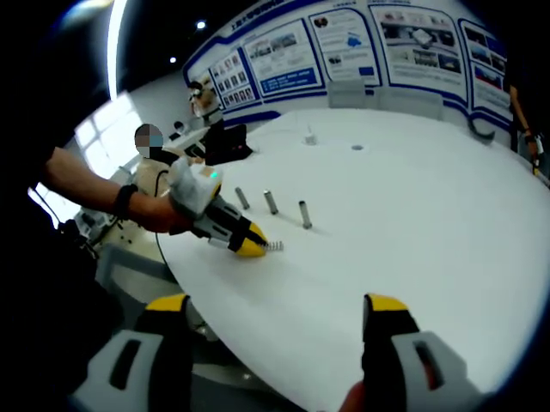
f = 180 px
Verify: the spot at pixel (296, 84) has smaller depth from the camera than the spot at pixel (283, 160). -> No
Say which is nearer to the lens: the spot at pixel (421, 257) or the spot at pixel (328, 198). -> spot at pixel (421, 257)
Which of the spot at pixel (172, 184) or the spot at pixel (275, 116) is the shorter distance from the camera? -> spot at pixel (172, 184)
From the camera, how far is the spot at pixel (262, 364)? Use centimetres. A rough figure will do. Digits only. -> 17
